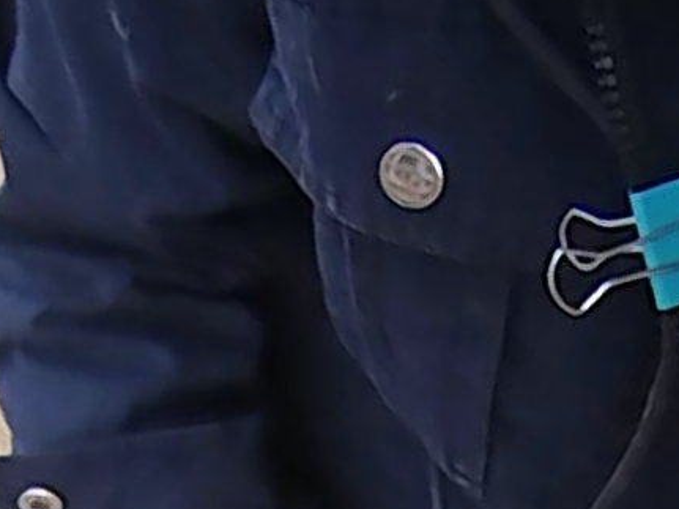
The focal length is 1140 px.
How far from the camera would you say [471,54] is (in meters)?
0.238

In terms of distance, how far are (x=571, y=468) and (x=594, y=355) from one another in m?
0.050

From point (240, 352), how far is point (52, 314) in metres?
0.069

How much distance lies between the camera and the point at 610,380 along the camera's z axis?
0.286 metres

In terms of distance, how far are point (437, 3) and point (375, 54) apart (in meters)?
0.018

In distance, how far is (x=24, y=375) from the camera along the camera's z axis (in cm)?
40.6

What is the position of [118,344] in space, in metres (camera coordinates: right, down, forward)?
(-0.074, 0.030, 0.383)

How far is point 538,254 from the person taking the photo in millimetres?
262

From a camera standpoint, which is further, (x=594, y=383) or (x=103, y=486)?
(x=103, y=486)

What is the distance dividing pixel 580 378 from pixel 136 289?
0.532ft

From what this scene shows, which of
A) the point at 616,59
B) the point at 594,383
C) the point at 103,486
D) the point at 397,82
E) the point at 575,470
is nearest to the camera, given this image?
the point at 616,59

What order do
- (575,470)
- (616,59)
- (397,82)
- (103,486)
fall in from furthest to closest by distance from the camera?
(103,486)
(575,470)
(397,82)
(616,59)

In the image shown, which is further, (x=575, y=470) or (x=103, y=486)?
(x=103, y=486)

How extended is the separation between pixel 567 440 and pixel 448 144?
101 mm

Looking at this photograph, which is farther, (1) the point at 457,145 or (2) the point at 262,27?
(2) the point at 262,27

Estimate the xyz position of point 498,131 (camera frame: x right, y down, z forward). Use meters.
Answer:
(0.034, -0.026, 0.244)

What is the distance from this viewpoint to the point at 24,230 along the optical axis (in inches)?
14.94

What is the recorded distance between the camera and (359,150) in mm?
256

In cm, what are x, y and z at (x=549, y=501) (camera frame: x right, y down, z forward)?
(6.2, 7.3, 33.8)

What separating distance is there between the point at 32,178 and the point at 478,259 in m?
0.176

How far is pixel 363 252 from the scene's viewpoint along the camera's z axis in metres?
0.292

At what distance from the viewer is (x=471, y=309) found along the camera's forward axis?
289 mm

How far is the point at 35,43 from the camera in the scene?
1.150 feet
